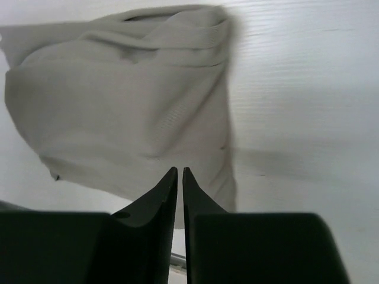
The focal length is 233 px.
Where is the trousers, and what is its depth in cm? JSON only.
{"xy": [124, 100], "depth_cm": 22.2}
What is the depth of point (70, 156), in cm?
32.8
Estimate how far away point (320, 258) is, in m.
0.030
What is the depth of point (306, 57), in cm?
18.1
